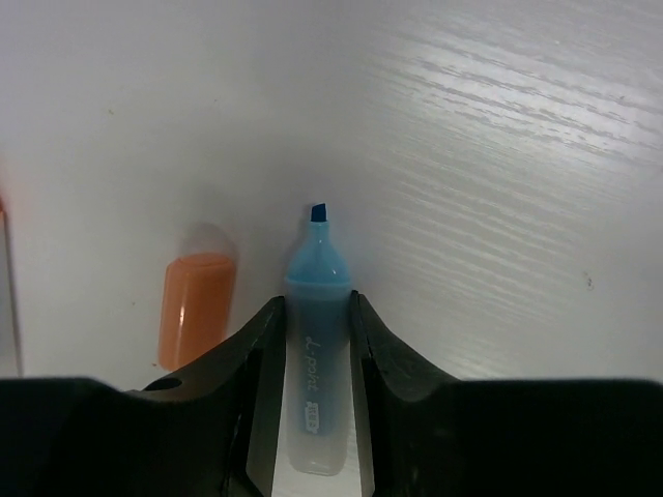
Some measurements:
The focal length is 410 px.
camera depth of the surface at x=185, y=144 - 5.6 inches.
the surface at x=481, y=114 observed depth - 5.1 inches.
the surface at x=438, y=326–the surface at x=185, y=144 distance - 4.3 inches.
